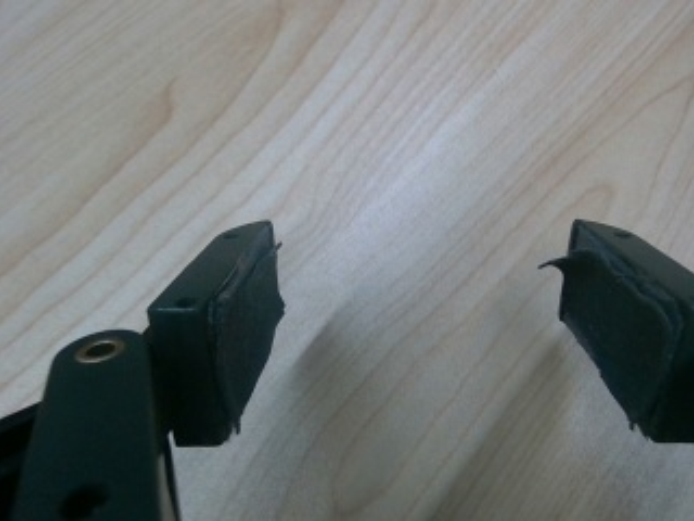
1. Report the depth value at the spot at <265, 40>. Answer in inches.
6.6 inches
2. how much deeper in the frame is the spot at <90, 59> than the spot at <384, 85>
Answer in inches.
1.1 inches
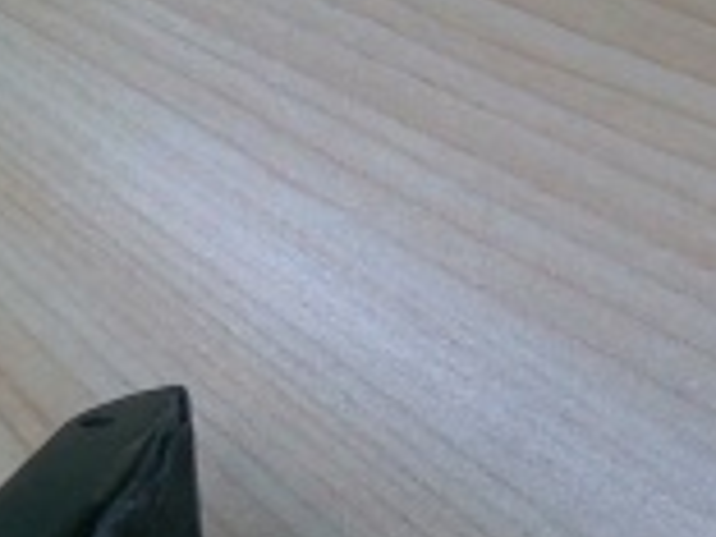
3. Report the depth value at the spot at <686, 6>. Answer in inches.
6.0 inches
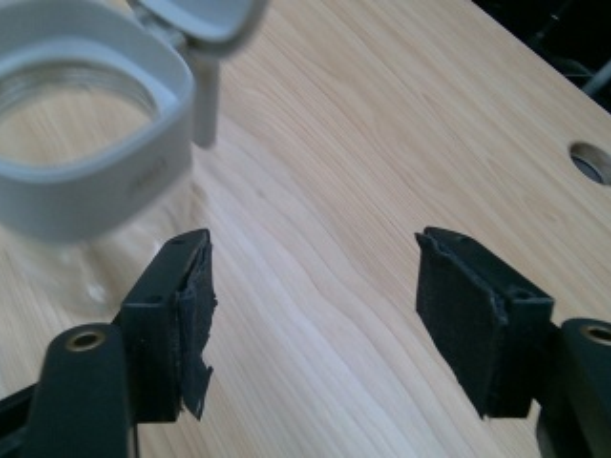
4. Report the depth value at the spot at <482, 155>. Answer in inches.
13.0 inches
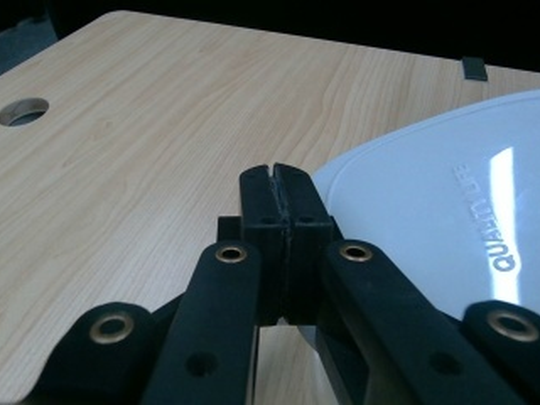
5. Report the depth value at the spot at <157, 274>. Answer in inches.
9.0 inches
